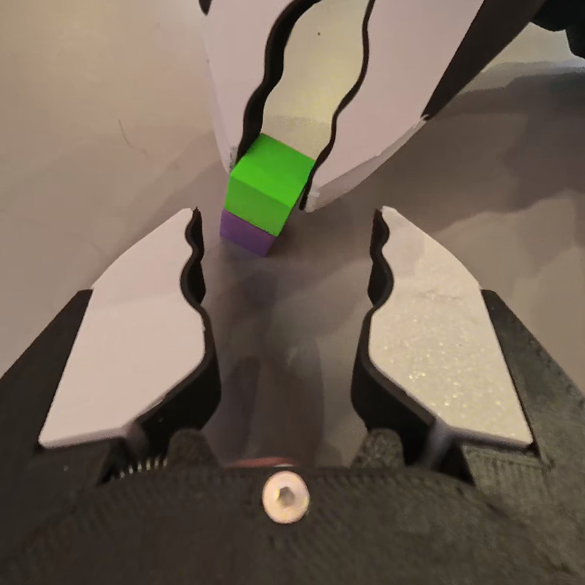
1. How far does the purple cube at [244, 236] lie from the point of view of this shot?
16.6 cm.
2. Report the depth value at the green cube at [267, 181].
13.0 cm.
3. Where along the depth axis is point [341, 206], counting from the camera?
19.8 cm.
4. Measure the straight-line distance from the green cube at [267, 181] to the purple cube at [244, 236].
4.1 cm.
